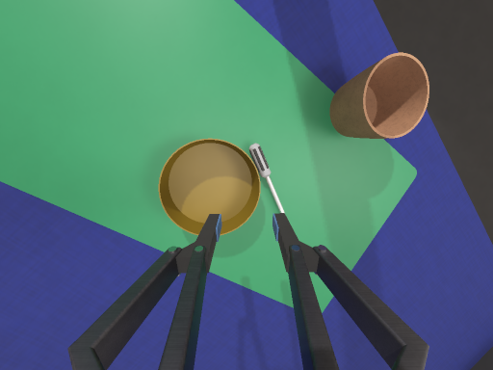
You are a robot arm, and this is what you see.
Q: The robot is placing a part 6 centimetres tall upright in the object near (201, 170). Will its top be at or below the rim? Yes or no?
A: no
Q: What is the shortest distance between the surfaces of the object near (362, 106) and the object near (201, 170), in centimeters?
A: 12
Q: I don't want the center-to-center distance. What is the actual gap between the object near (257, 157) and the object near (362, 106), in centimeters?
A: 10
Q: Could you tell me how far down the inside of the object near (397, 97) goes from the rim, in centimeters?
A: 5
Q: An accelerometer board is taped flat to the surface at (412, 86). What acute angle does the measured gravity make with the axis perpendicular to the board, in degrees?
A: 87
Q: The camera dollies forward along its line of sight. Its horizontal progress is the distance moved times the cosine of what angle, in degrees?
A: 75
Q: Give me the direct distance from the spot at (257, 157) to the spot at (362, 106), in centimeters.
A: 12
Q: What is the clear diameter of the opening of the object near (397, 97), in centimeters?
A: 8
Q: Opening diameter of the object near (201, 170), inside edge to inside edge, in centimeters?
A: 10
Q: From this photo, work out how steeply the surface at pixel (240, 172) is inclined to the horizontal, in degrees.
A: 0
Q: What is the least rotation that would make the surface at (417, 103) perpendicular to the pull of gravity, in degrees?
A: 88
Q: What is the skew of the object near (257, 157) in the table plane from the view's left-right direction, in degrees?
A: 65
